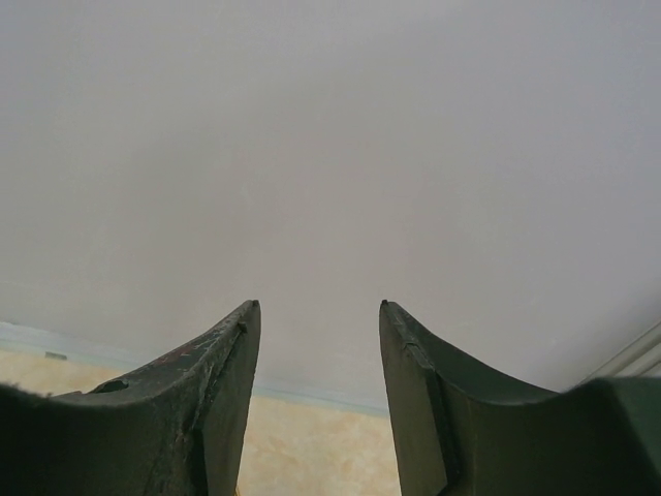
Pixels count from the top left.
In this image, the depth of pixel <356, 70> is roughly 0.325 m.
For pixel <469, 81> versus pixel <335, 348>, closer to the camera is pixel <469, 81>.
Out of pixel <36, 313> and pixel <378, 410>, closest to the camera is pixel <36, 313>.
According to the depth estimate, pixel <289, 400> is 0.590 m from the camera.
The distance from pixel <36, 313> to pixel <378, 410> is 0.499 m.
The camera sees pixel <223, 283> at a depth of 0.485 m.
